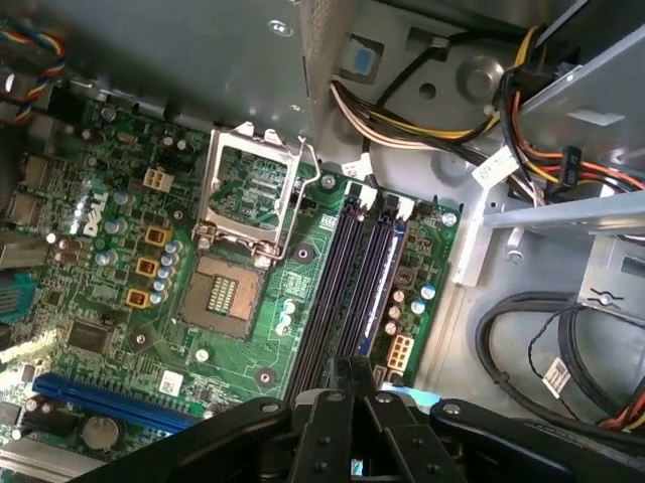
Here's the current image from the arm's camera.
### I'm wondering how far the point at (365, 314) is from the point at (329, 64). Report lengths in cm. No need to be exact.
Best guess: 13cm.

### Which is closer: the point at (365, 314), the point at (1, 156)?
The point at (1, 156) is in front.

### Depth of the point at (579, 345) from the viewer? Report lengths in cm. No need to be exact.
It's roughly 24cm from the lens.

